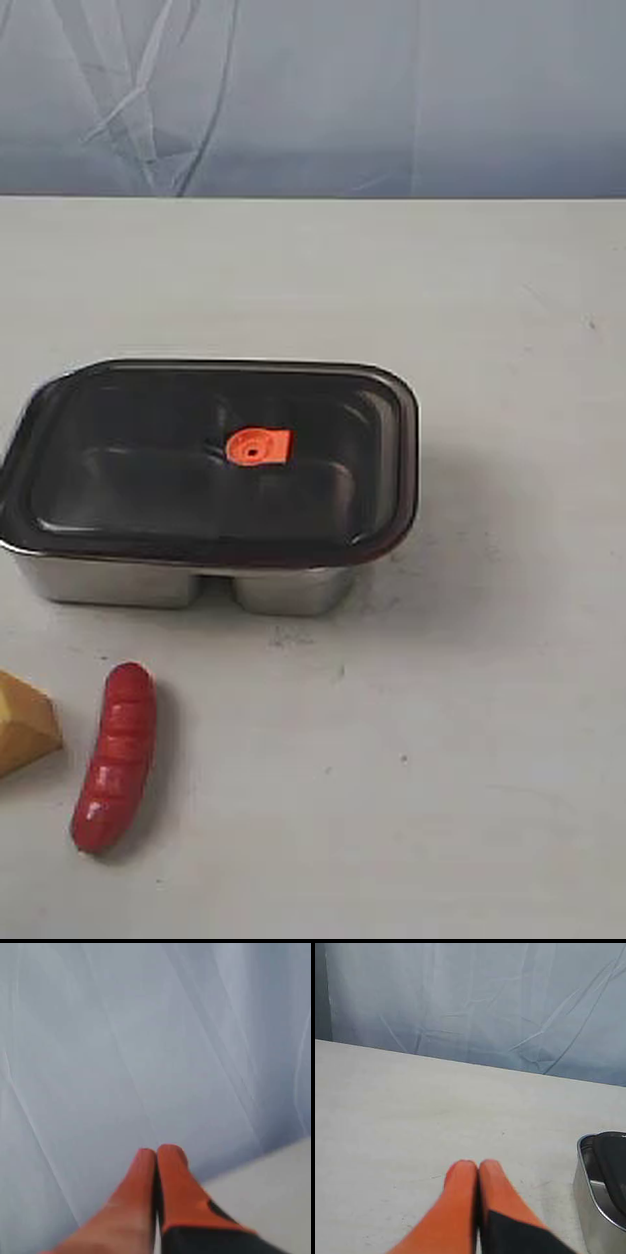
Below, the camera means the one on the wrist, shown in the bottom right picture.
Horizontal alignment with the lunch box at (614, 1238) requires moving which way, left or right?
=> Right
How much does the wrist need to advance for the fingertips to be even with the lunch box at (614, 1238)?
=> About 14.3 cm
